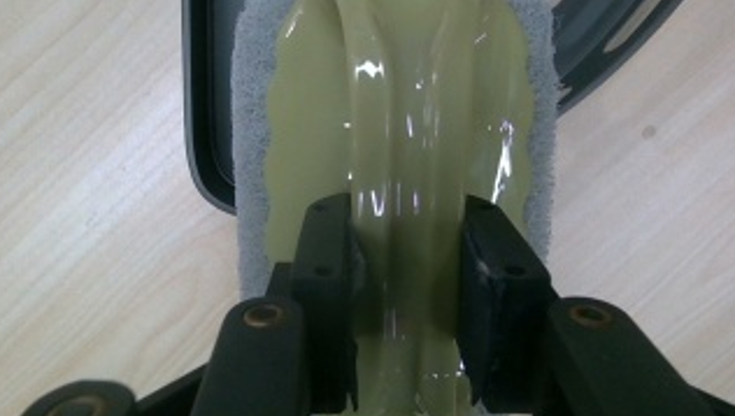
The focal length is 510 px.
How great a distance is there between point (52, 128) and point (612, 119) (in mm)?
258

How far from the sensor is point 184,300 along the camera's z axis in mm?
240

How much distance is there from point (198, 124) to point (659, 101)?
21.1 centimetres

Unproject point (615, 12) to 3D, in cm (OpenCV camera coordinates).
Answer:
(11.0, -8.7, 22.6)

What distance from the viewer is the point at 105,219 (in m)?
0.23

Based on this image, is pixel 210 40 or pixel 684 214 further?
pixel 684 214

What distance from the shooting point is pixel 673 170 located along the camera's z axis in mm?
250

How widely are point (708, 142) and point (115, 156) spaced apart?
0.922 ft

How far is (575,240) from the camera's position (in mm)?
254

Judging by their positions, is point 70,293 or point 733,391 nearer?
point 70,293

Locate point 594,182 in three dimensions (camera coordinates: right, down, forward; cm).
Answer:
(11.0, -1.2, 24.8)

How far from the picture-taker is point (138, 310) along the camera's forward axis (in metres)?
0.24

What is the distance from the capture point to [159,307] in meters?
0.24

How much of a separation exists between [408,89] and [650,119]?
20.2cm

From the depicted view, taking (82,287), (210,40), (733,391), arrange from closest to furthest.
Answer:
1. (210,40)
2. (82,287)
3. (733,391)

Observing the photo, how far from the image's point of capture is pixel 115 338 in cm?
24.1

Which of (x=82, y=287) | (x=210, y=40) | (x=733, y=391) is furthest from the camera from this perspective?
(x=733, y=391)

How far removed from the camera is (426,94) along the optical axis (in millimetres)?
89

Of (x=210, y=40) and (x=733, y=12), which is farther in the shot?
(x=733, y=12)

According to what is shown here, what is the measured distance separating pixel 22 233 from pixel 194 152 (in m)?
0.11

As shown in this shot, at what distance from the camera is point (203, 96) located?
203 mm

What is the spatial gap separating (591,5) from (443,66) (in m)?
0.17

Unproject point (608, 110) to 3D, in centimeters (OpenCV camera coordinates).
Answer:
(11.4, -4.6, 24.2)
